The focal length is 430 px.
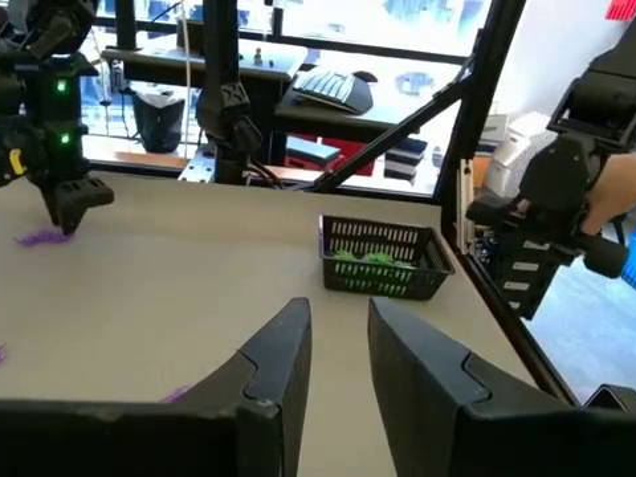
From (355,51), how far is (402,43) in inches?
12.95

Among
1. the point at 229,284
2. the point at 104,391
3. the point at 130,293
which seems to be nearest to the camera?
the point at 104,391

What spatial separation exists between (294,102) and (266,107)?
10.1 cm

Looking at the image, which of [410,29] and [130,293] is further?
[410,29]

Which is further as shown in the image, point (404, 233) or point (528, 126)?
point (528, 126)

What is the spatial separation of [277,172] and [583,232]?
0.493 m

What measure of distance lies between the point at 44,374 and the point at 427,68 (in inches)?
121.27

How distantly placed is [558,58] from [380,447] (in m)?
3.242

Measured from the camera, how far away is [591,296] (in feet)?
7.161

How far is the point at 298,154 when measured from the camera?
105.4cm

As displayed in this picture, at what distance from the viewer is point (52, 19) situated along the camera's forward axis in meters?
0.398

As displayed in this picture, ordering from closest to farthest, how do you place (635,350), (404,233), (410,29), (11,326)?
1. (11,326)
2. (404,233)
3. (635,350)
4. (410,29)

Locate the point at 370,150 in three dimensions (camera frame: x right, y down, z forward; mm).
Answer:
(81, -139, 686)

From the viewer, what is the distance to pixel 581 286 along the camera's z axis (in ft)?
7.370

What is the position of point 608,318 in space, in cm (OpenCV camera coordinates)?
(131.2, 36.4, 202.7)

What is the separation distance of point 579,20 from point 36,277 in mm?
3322

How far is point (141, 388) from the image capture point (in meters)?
0.352

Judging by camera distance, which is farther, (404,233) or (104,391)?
(404,233)

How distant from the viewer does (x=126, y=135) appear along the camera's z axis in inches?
118.41

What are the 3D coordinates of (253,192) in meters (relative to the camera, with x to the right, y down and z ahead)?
(-0.106, -0.074, 0.696)

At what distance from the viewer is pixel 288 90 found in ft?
3.506

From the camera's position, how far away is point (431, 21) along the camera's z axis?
9.456ft

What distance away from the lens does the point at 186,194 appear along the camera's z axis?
661mm
